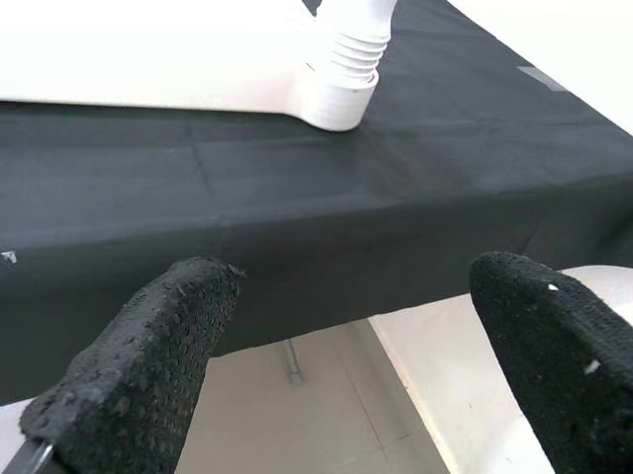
Input: distance the point at 499,44 and the point at 356,94
(a) 12.4 centimetres
(b) 21.6 centimetres
(c) 37.9 centimetres
(d) 66.2 centimetres
Output: c
Input: Depth estimate for the point at 459,178, please.
(a) 43.4 centimetres
(b) 109.5 centimetres
(c) 27.3 centimetres
(d) 69.0 centimetres
Output: c
Input: Okay, the point at 617,409 versus the point at 356,94: which one's closer to the camera?
(a) the point at 356,94
(b) the point at 617,409
Output: b
Input: I'd like the distance from the camera to the point at 82,188.
(a) 19.5 centimetres
(b) 12.8 centimetres
Output: a
Input: Which is at less depth: the point at 499,44 or the point at 330,59?
(a) the point at 499,44
(b) the point at 330,59
Output: b
Input: How far are the point at 82,188 and the point at 450,446 from each other?
(a) 79.7 centimetres
(b) 152.8 centimetres
(c) 41.5 centimetres
(d) 292.9 centimetres
Output: a
Input: Depth to the point at 450,446, please.
(a) 39.4 centimetres
(b) 10.4 centimetres
(c) 20.3 centimetres
(d) 76.5 centimetres
Output: d
